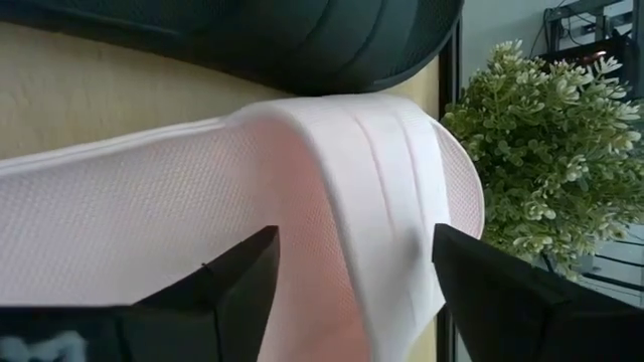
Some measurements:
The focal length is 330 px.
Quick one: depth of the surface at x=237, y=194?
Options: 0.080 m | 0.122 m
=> 0.122 m
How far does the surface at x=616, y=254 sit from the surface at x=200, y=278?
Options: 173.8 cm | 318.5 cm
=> 318.5 cm
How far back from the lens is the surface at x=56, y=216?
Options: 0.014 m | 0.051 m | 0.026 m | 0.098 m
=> 0.098 m
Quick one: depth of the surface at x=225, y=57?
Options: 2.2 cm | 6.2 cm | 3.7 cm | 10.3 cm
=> 10.3 cm
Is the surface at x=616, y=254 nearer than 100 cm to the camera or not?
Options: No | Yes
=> No
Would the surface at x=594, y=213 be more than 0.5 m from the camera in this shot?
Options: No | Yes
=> No
